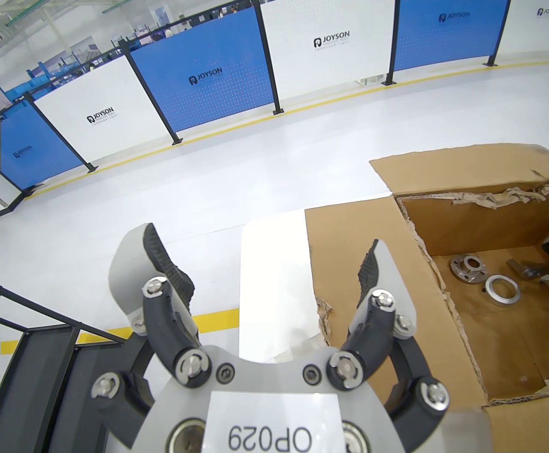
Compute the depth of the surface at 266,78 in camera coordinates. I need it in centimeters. That's 238.1cm.
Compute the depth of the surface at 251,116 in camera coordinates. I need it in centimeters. Maybe 272.1cm.
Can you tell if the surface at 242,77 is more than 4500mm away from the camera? No.
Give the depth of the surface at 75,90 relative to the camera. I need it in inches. 87.7in.
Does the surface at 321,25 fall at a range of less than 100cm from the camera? No.
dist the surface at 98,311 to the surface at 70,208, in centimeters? It's about 169.5cm.
